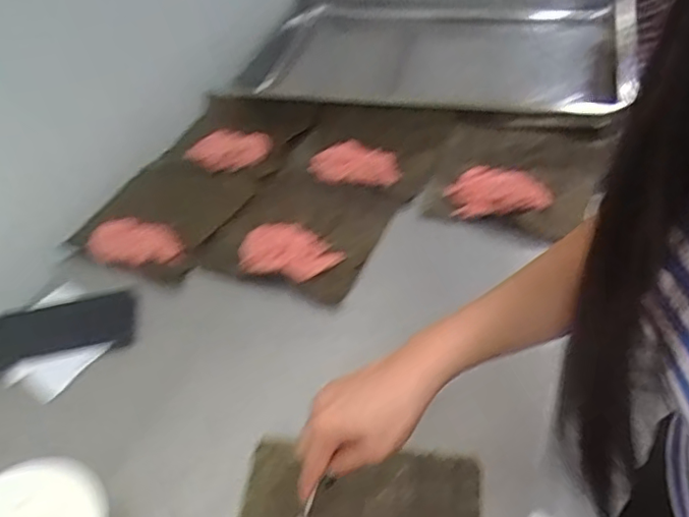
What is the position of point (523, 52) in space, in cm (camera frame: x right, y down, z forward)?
(29.0, -33.4, 96.6)

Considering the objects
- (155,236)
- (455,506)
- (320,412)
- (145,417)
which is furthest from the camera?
(155,236)

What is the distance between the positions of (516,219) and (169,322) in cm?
41.7

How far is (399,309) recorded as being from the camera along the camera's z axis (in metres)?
0.661

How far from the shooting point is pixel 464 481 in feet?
1.661

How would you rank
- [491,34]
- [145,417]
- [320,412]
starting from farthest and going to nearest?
1. [491,34]
2. [145,417]
3. [320,412]

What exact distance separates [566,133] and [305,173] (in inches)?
13.84

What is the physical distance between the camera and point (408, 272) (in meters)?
0.682

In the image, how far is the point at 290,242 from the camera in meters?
0.699

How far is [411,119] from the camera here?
842 millimetres

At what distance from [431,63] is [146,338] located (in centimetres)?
64.6

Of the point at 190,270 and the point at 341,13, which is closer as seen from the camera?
the point at 190,270

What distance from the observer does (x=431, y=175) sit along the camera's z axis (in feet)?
2.580

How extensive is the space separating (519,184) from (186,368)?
0.433 metres

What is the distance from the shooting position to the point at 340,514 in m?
0.498

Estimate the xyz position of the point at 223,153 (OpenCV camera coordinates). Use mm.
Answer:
(-171, -149, 843)

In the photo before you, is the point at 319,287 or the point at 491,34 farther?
the point at 491,34

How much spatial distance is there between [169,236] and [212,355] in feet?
0.643

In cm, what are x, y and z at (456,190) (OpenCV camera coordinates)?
(13.7, -8.3, 73.0)

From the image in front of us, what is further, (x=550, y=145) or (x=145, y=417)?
(x=550, y=145)

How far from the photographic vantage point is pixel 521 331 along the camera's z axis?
0.428m

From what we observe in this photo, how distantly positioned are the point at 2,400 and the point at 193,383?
0.647 ft

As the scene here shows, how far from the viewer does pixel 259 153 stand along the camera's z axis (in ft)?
2.831
